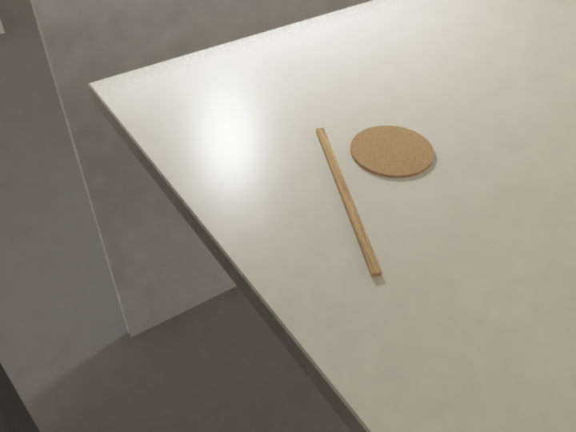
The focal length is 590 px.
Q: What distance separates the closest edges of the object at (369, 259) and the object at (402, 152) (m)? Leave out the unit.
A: 0.021
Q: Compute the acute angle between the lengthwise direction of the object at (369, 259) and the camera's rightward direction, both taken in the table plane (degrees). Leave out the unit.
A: 79
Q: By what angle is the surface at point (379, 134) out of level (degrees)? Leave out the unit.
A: 0
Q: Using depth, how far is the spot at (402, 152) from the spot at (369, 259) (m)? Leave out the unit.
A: 0.182
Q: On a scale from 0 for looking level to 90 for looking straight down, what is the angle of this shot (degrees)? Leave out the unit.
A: 43
